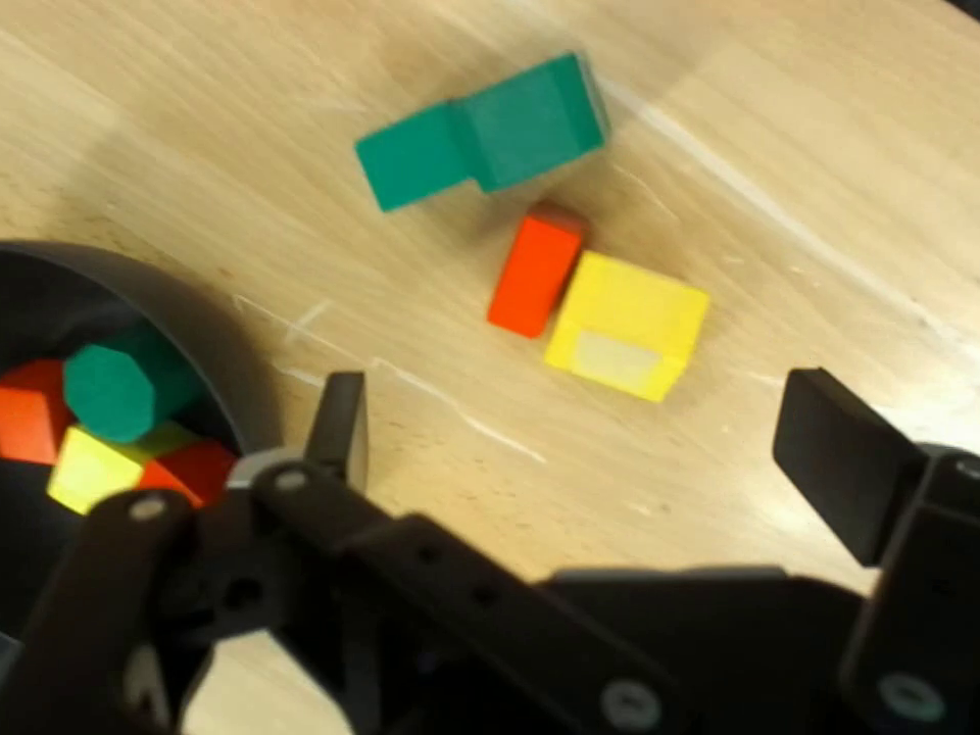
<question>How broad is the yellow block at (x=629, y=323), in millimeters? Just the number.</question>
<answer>40</answer>
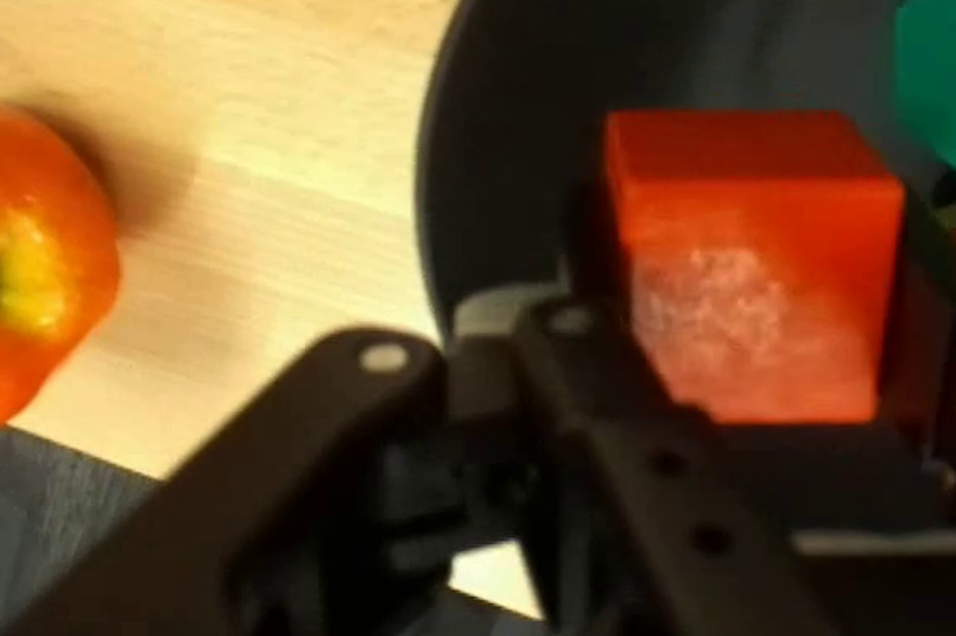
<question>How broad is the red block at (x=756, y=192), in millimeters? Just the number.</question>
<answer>34</answer>
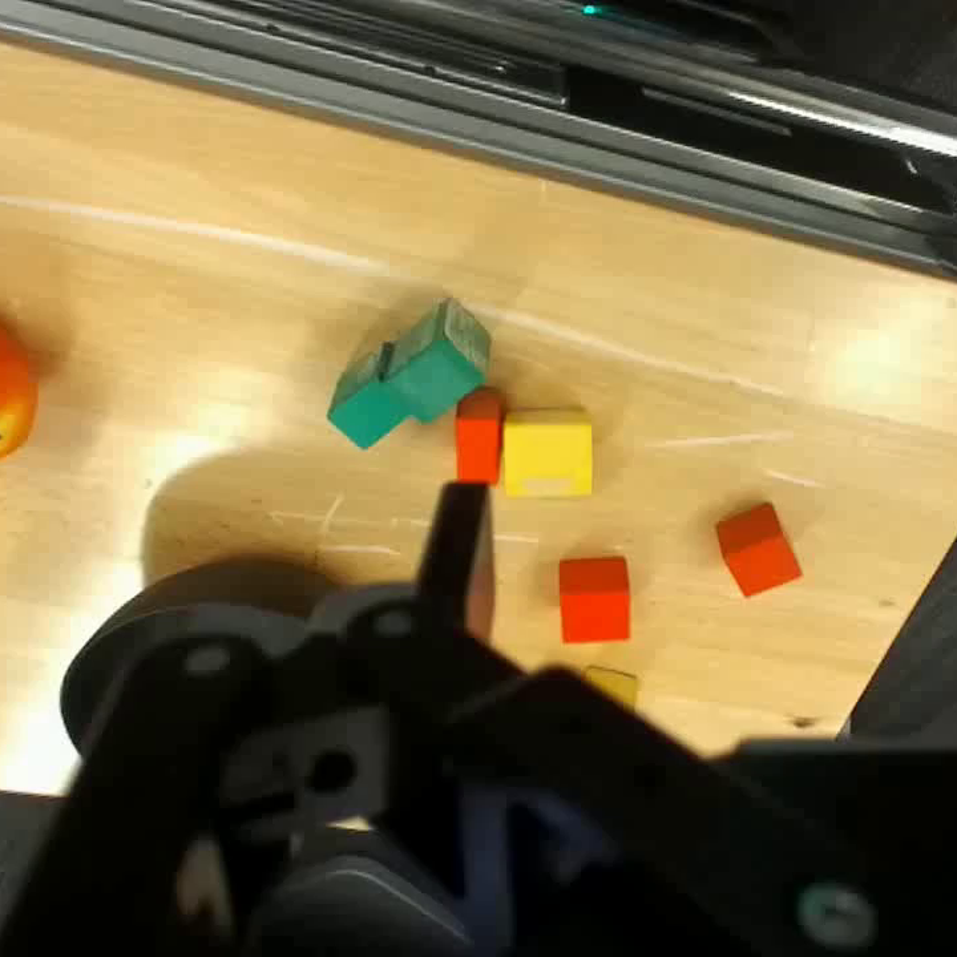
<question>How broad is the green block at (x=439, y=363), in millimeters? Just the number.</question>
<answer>48</answer>
